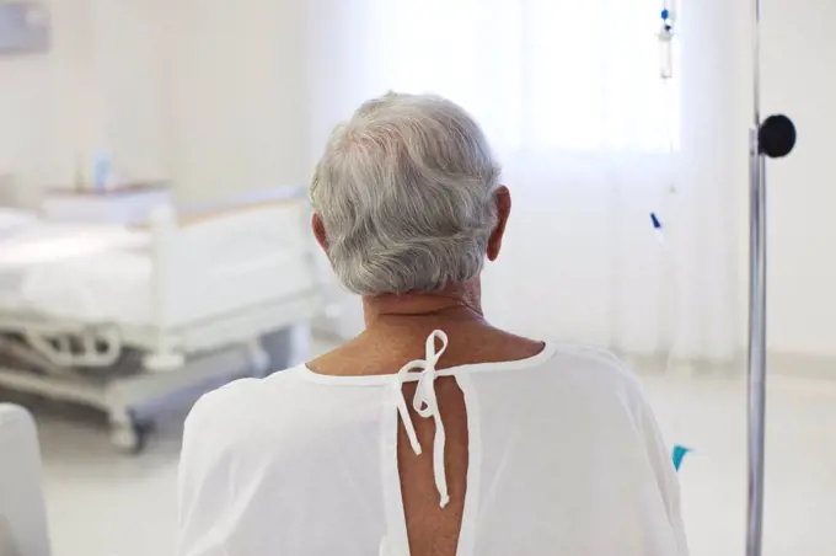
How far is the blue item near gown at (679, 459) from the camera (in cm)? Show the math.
Endpoints: (690, 448), (675, 470)
Real span ≈ 5.3 cm
Span in the image = √((690 − 675)² + (470 − 448)²) = 27 px
Focal length ≈ 1000 px
Depth = focal length × real span / span in the image = 1000 × 5.3 / 27 = 196.3 cm
